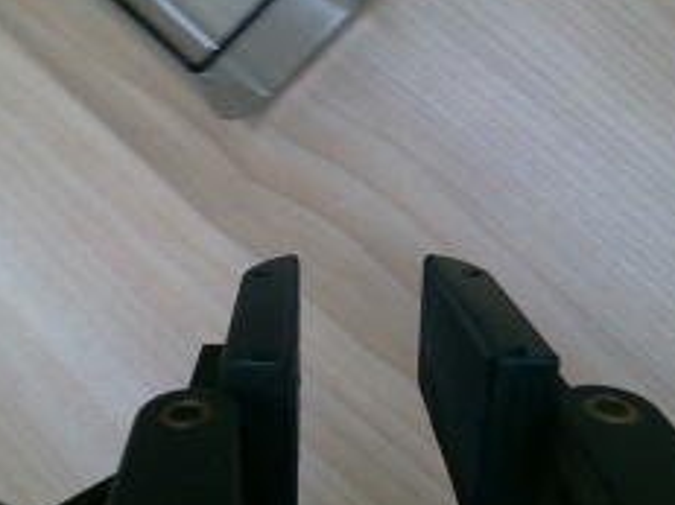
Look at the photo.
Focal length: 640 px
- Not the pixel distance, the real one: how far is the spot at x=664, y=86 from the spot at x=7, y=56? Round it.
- Roughly 7 in
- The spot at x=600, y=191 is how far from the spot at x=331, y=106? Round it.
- Roughly 3 in
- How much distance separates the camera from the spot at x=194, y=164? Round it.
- Roughly 7 in
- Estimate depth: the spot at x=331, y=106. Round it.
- Roughly 7 in
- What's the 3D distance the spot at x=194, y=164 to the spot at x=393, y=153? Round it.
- Roughly 2 in
